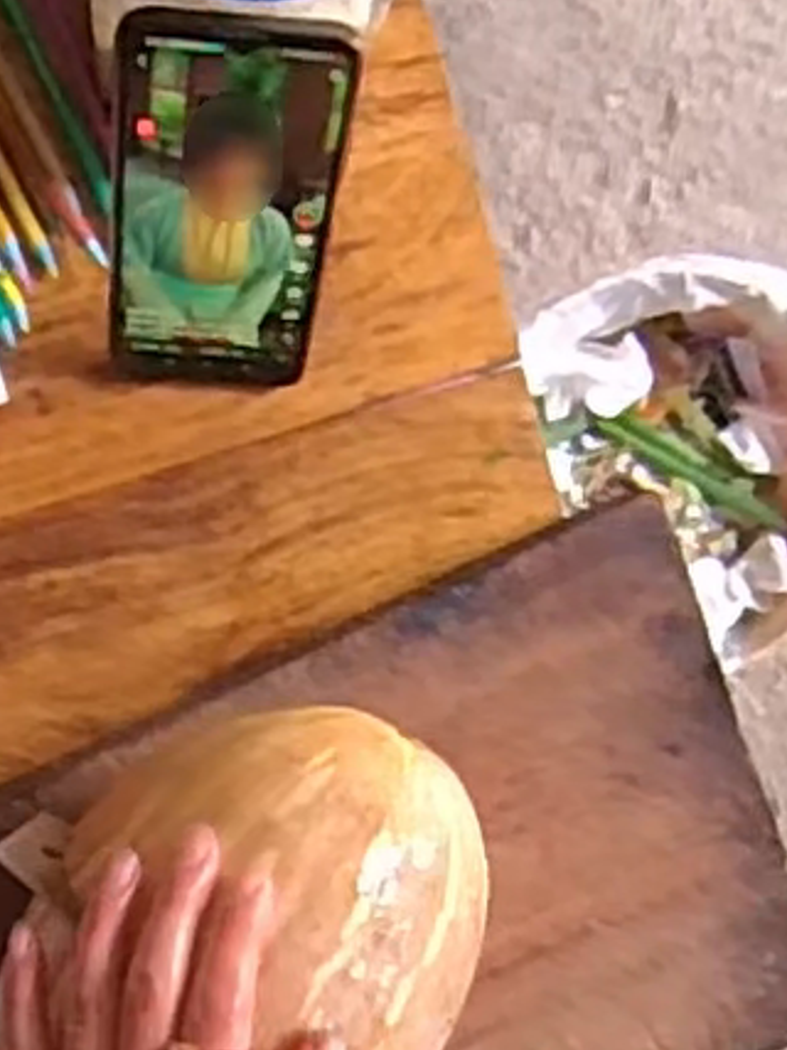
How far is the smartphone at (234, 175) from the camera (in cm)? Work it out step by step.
Opposite edges: (239, 16), (242, 386)
True size across the view ≈ 13.0 cm
Size in pixels = √((242 - 239)² + (386 - 16)²) = 370 px
Focal length ≈ 1540 px
Depth = focal length · true size / size in pixels = 1540 · 13.0 / 370 = 54.1 cm
